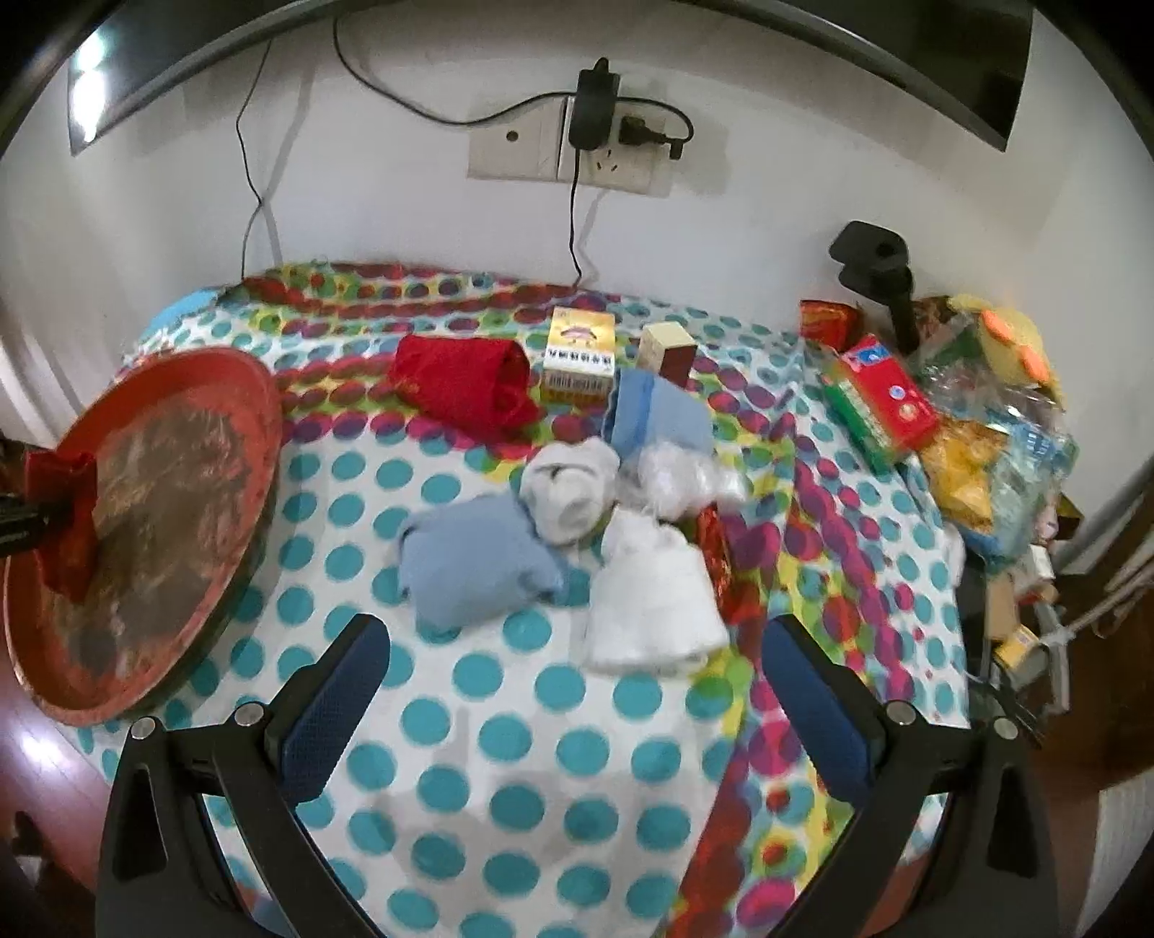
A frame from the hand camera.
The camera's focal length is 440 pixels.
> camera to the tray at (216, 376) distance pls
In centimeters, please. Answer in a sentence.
Relative to the camera, the tray at (216, 376) sits at a depth of 28.8 cm.
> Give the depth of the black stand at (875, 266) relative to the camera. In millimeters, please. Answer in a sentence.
From where the picture was taken, the black stand at (875, 266) is about 283 mm away.
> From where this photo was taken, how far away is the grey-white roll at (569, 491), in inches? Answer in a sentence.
Looking through the camera, the grey-white roll at (569, 491) is about 9.0 in away.
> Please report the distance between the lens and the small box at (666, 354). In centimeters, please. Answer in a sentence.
The small box at (666, 354) has a depth from the camera of 27.7 cm.
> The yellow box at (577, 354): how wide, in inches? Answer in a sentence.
A gripper closing on the yellow box at (577, 354) needs an opening of about 2.0 in.
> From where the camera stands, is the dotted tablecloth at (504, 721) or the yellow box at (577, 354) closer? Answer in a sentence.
Looking at the dotted tablecloth at (504, 721) and the yellow box at (577, 354), the camera sits closer to the dotted tablecloth.
